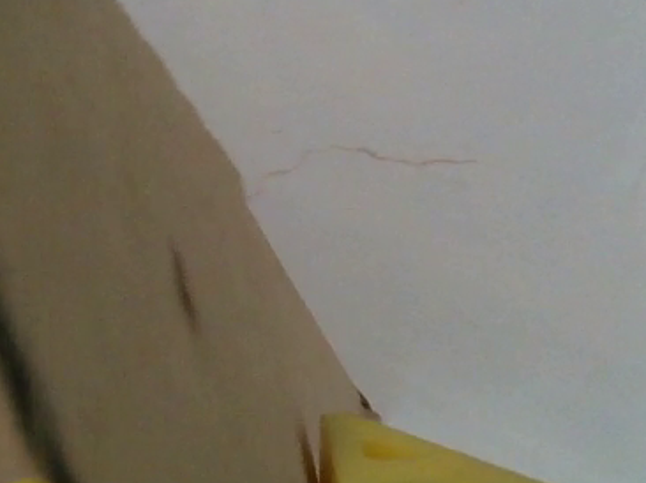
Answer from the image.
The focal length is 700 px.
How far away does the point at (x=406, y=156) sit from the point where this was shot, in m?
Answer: 0.302 m.
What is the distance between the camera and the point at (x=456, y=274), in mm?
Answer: 280 mm.
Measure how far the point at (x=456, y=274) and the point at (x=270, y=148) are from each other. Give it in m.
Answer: 0.098 m.
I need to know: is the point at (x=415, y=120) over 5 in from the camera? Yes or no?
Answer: Yes.
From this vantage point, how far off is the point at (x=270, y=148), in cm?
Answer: 31.0 cm.
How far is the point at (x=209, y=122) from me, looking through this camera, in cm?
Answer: 31.8 cm.
